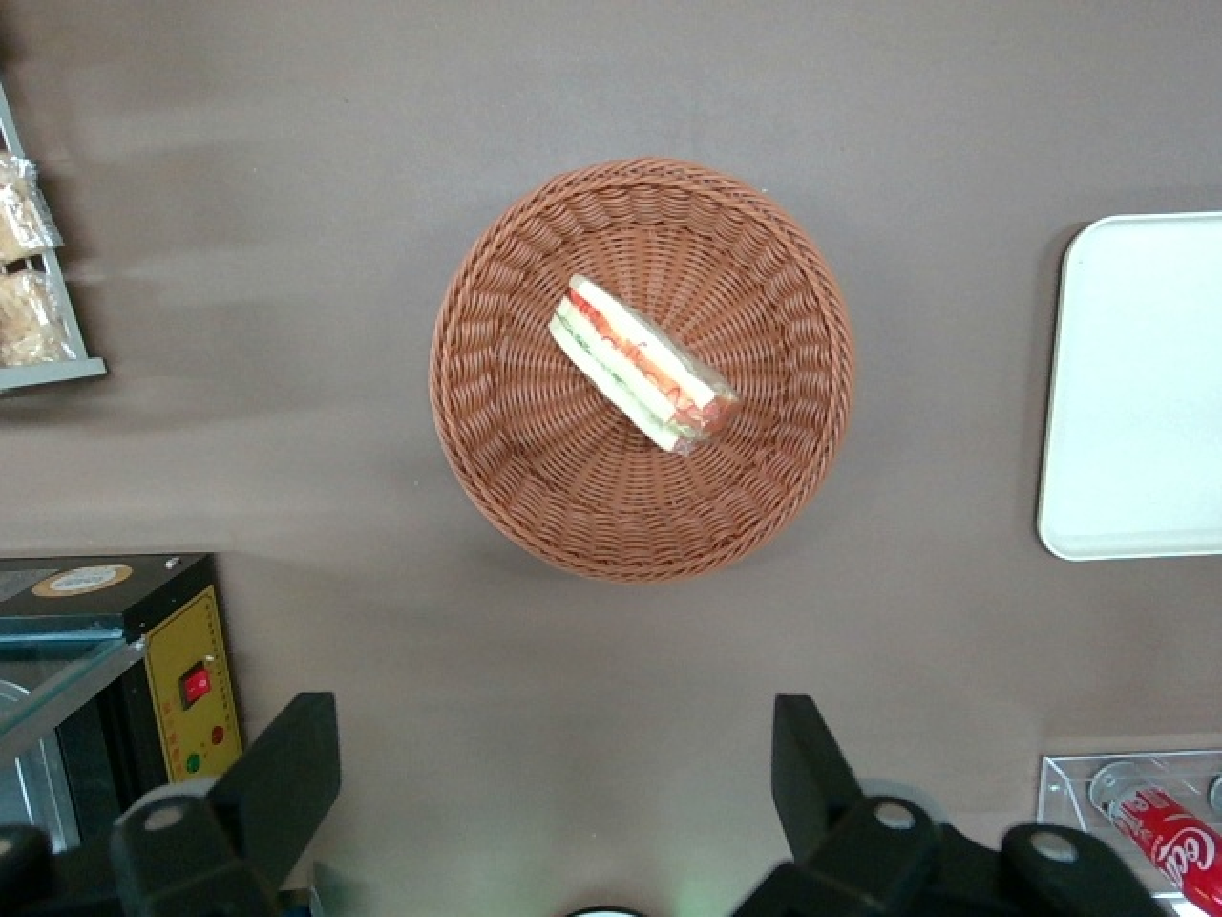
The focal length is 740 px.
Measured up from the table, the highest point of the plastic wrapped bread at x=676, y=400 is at 5.2 in.
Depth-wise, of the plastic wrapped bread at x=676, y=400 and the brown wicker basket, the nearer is the plastic wrapped bread.
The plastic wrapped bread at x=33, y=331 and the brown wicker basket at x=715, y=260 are 18.9 in apart.
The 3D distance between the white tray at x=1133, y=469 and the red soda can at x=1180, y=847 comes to 11.7 in.
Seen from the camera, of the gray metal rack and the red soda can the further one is the red soda can.
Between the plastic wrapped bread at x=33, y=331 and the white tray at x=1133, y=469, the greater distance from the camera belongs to the white tray.
